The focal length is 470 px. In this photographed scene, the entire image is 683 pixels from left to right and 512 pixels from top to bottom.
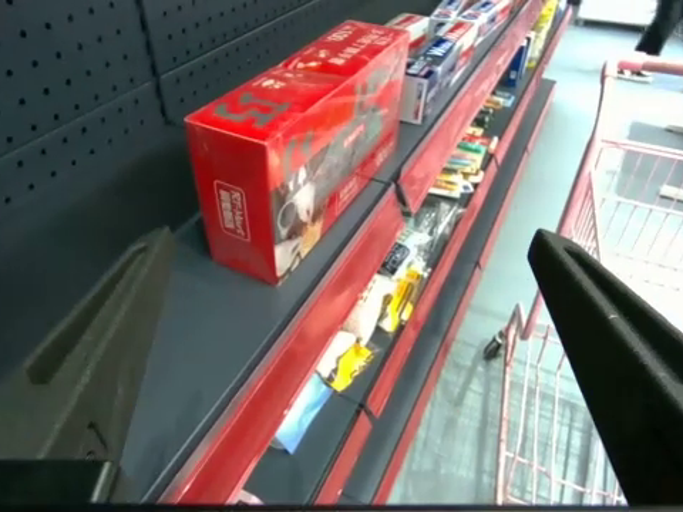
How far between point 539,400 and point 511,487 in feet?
0.919

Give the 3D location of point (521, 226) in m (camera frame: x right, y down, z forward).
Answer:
(0.706, -0.113, 1.899)

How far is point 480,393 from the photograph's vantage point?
1361 mm

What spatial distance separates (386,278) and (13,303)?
593 mm

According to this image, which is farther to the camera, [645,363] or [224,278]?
[224,278]

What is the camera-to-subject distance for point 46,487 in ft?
0.201

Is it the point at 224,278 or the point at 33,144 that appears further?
the point at 33,144

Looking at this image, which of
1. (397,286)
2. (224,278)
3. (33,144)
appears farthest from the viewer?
(397,286)

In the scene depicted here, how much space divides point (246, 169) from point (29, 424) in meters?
0.239

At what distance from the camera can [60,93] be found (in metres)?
0.467

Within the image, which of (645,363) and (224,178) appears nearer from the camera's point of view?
(645,363)

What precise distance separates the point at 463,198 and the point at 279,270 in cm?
90.3

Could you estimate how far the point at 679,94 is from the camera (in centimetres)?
271.3

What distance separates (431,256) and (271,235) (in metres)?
0.700

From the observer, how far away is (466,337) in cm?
149.0

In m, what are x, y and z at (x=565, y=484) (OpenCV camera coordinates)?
(0.538, 0.551, 1.149)

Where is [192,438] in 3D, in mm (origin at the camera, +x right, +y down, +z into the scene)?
(-88, 108, 270)

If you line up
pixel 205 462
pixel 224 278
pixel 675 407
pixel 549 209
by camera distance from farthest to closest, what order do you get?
pixel 549 209
pixel 224 278
pixel 205 462
pixel 675 407

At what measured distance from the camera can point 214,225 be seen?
1.144ft

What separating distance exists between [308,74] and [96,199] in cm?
26.6

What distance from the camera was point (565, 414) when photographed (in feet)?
4.277

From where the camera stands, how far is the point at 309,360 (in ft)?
1.121

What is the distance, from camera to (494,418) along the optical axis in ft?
4.292
